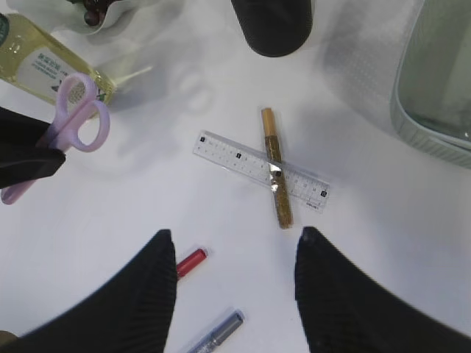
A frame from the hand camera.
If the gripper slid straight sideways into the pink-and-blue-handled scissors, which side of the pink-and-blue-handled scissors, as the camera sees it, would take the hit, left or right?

Right

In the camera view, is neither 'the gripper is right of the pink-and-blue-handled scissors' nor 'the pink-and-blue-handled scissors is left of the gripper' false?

Yes

